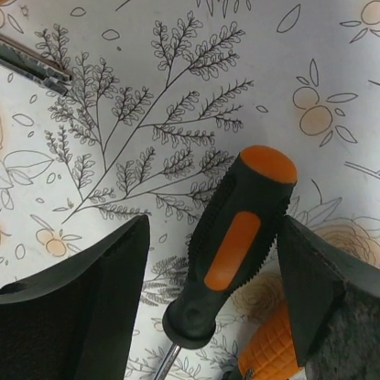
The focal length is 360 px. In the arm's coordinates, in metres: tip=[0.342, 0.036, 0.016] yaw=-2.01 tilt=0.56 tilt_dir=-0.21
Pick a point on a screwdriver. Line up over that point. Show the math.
Screwdriver: pixel (240, 222)
Spot straight below the gripper: (212, 224)
Error right in the image ≈ 0.013 m
Error up in the image ≈ 0.010 m
Image right, in the arm's axes = (cos(yaw), sin(yaw)) = (cos(-2.01), sin(-2.01)) = (-0.425, -0.905)
Image up, in the arm's axes = (-sin(yaw), cos(yaw)) = (0.905, -0.425)
Move = error right × image right + error up × image up = 0.013 × (-0.425, -0.905) + 0.010 × (0.905, -0.425) = (0.004, -0.016) m
Goal = tip + move = (0.342, 0.036) + (0.004, -0.016) = (0.346, 0.020) m
Distance to move = √(0.004² + (-0.016)²) = 0.016 m
Lined up before moving (within 0.02 m)? 0.016 < 0.02, so yes
